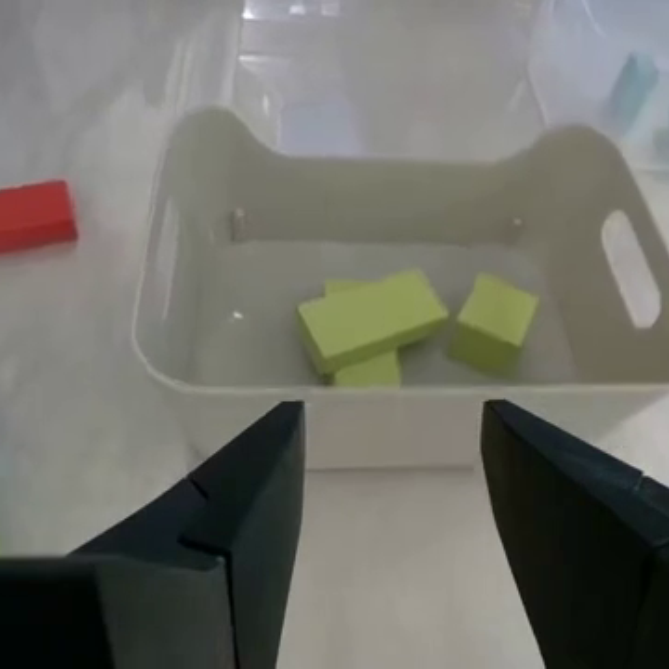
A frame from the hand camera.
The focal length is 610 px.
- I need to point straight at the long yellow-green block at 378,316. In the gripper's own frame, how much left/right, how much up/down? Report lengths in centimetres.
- You'd move 0.1 cm to the right and 3.1 cm down.
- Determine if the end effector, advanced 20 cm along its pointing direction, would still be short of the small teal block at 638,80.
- yes
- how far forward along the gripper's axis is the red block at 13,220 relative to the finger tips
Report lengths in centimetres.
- 19.6 cm more.
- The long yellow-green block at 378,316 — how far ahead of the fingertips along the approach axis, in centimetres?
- Roughly 14.9 cm ahead of the tips.
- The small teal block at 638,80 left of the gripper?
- no
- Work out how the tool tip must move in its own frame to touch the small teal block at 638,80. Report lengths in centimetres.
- In the gripper's frame, the offset from the fingertips to the small teal block at 638,80 is 17.7 cm to the right, 7.0 cm up and 32.9 cm forward.
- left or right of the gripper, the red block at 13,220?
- Should be left.
